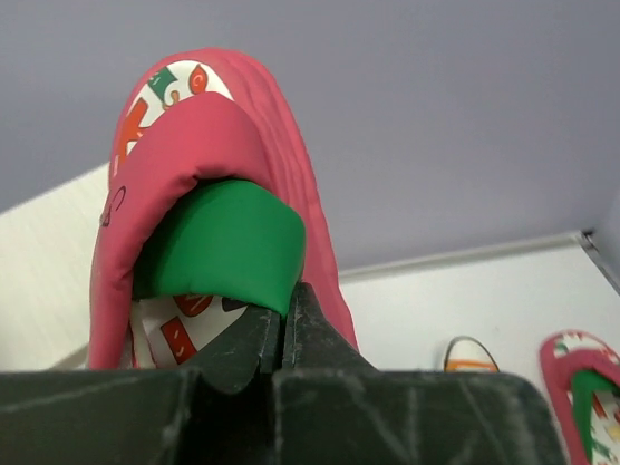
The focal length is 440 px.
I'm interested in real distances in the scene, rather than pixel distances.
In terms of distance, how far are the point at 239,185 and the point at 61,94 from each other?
18.17 inches

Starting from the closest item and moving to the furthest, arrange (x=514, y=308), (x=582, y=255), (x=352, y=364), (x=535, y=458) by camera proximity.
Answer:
1. (x=535, y=458)
2. (x=352, y=364)
3. (x=514, y=308)
4. (x=582, y=255)

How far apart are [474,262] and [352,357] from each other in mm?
742

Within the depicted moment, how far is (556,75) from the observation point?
568 millimetres

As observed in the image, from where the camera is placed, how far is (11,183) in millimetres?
556

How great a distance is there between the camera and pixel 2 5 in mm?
419

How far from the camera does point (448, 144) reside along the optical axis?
0.621 meters

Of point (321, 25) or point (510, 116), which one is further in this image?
point (510, 116)

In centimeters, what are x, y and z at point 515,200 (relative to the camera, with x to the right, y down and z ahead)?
(34.0, -5.3, 72.2)

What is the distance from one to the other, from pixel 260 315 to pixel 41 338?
0.276 meters

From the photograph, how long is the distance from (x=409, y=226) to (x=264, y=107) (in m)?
0.604

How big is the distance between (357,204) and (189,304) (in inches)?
22.03

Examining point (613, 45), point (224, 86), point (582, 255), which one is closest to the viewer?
point (224, 86)

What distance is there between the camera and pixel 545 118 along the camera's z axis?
2.016 feet

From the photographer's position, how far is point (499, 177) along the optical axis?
0.681 metres

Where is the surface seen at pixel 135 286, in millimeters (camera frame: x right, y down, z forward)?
(-54, 17, 135)

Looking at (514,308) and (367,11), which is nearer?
(367,11)

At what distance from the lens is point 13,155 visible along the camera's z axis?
0.529 meters

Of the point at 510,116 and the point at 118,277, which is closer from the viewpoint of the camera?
the point at 118,277

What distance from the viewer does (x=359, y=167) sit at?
0.627m

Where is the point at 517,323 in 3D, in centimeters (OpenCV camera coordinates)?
(32.5, 14.3, 67.7)

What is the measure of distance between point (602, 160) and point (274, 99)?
0.711 m

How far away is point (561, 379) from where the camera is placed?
0.568 meters
